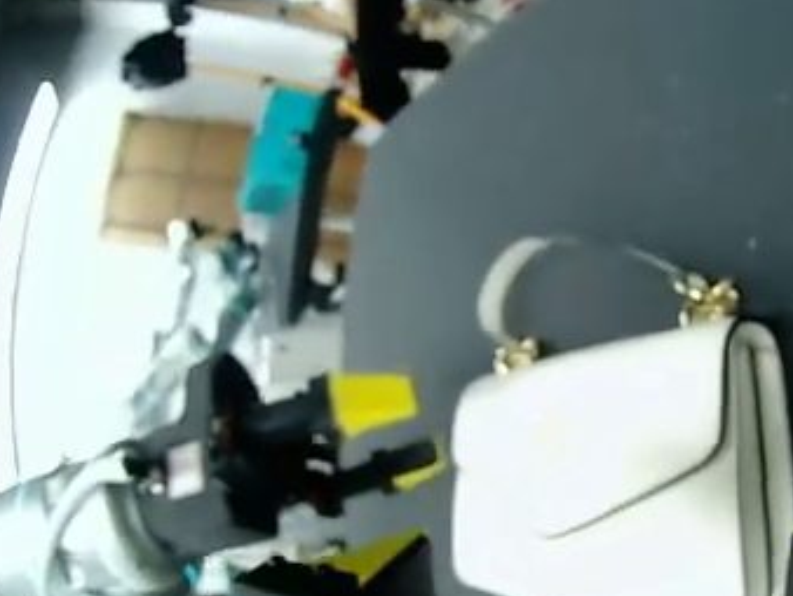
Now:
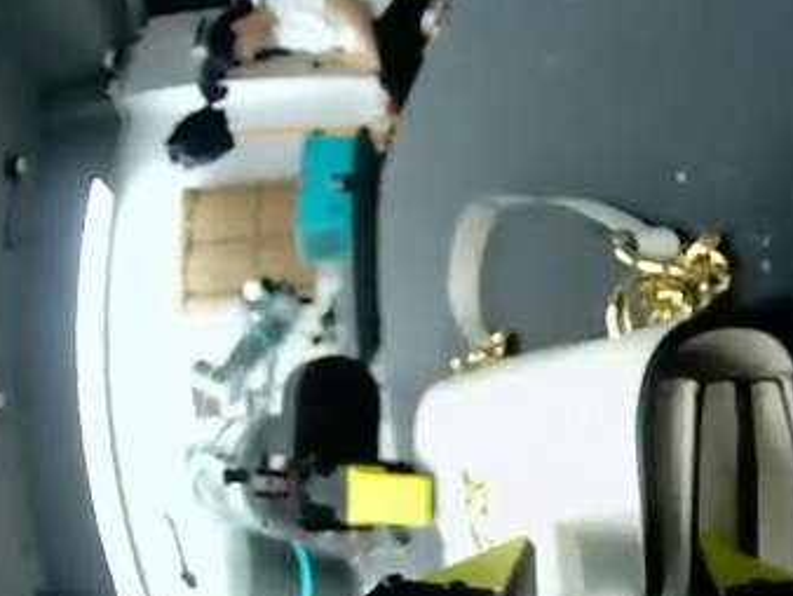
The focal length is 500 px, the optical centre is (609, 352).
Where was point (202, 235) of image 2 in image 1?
[134, 163]
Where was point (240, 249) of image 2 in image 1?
[169, 185]
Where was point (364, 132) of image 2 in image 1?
[332, 95]
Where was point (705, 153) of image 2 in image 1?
[744, 234]
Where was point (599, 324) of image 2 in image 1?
[641, 321]
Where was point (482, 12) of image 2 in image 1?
[542, 46]
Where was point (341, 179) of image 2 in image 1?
[299, 136]
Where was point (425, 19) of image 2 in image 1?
out of view
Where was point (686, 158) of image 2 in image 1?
[730, 233]
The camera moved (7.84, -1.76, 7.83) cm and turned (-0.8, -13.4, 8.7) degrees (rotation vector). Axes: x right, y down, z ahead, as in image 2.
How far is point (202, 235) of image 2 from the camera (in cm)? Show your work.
Match in image 1: (134, 163)
Lens distortion: too large to triangulate
Estimated depth ≈ 226.4 cm
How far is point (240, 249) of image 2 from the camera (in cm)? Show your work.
Match in image 1: (169, 185)
Lens distortion: too large to triangulate
Estimated depth ≈ 240.5 cm
